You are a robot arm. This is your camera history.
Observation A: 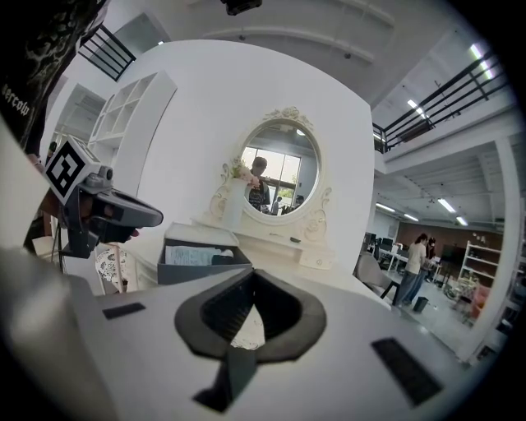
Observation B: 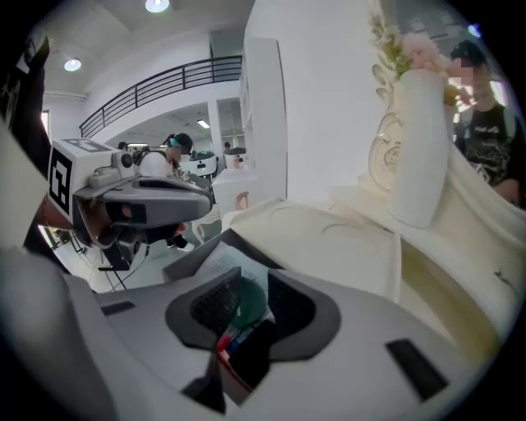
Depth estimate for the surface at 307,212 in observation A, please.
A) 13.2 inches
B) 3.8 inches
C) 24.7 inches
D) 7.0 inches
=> C) 24.7 inches
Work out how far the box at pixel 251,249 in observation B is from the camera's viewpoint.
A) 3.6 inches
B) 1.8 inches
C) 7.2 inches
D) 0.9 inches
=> C) 7.2 inches
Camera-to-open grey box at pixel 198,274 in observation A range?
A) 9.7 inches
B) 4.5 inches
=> A) 9.7 inches
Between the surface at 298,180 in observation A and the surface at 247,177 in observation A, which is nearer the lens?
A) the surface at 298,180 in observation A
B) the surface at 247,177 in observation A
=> B) the surface at 247,177 in observation A
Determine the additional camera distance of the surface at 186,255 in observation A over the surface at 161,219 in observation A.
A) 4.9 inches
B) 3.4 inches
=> A) 4.9 inches
